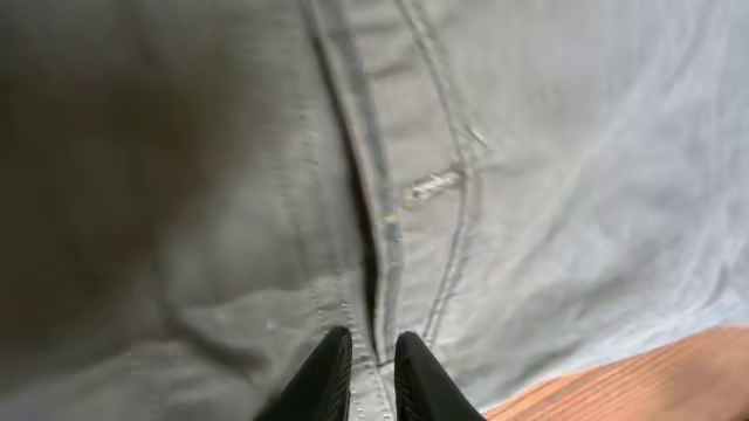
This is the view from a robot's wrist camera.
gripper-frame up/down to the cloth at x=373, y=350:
down: 46 mm
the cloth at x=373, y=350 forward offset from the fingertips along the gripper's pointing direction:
43 mm
